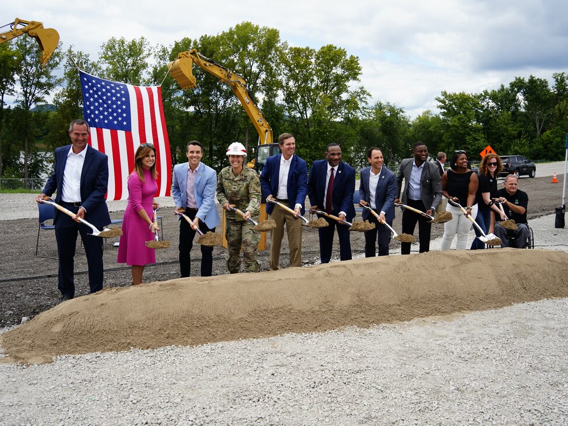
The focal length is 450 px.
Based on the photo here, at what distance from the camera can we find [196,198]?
510 centimetres

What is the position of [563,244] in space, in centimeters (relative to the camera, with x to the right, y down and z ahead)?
(530, 59, 844)

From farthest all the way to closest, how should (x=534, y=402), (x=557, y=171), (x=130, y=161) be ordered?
(x=557, y=171) > (x=130, y=161) > (x=534, y=402)

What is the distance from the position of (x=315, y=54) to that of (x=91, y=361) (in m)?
35.8

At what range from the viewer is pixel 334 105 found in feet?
121

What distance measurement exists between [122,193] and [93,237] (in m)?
3.13

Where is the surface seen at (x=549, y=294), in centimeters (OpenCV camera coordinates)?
(303, 92, 507)

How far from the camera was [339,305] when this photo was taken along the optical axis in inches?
168

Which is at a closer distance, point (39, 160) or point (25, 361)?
point (25, 361)

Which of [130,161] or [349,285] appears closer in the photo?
[349,285]

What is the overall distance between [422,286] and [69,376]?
3319 millimetres

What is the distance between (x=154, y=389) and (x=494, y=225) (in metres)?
5.44

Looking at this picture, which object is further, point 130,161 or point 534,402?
point 130,161

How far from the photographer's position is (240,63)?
35.1 m

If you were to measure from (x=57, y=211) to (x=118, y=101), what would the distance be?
3.53 meters

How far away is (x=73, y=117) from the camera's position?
31814 mm

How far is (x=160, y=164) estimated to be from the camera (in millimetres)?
7907

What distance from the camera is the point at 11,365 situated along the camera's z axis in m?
3.34

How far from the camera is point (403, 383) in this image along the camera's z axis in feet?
9.78

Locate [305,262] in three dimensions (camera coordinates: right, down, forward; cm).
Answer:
(34, 80, 727)

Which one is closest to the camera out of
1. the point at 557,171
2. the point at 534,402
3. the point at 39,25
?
the point at 534,402

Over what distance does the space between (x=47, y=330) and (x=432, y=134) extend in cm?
6175

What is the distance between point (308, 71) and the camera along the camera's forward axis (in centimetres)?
3629
